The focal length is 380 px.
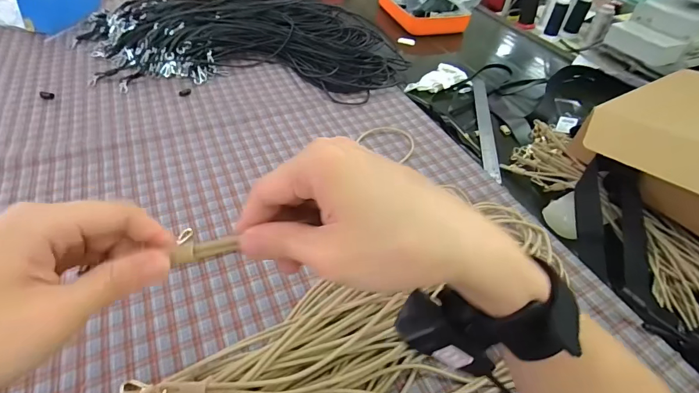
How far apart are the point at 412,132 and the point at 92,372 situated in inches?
20.98

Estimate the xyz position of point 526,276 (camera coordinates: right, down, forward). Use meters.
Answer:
(0.089, 0.040, 0.190)

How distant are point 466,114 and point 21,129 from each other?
0.786 metres

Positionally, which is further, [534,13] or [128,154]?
[534,13]

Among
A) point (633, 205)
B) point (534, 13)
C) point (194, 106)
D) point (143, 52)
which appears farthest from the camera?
point (534, 13)

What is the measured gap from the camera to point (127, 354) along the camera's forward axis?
1.203 feet

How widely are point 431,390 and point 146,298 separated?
0.310 m

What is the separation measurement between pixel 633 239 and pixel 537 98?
0.394m

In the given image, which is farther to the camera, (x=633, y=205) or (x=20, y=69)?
(x=20, y=69)

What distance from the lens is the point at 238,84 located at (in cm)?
73.1

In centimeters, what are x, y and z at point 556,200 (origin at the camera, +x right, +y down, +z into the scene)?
(29.8, 0.5, 54.4)

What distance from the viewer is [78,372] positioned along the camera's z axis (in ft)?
1.157

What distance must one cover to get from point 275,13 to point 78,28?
45.5 centimetres

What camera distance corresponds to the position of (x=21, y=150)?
0.566m

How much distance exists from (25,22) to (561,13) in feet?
4.621

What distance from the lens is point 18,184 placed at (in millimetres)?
518

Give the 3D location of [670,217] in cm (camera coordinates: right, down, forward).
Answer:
(45.8, 2.9, 54.2)

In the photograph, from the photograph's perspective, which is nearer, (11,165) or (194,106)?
(11,165)

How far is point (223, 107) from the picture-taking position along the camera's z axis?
67.4cm

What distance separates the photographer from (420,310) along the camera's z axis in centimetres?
23.4

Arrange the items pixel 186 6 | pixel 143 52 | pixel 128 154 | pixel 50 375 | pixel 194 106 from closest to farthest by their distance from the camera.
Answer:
pixel 50 375, pixel 128 154, pixel 194 106, pixel 143 52, pixel 186 6

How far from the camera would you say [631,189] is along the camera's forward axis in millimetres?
536

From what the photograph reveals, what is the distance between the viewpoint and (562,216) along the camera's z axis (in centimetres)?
53.0
